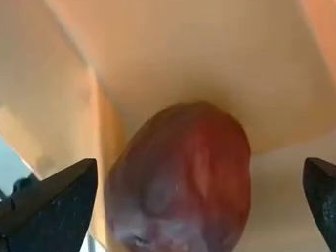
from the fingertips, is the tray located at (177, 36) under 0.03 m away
No.
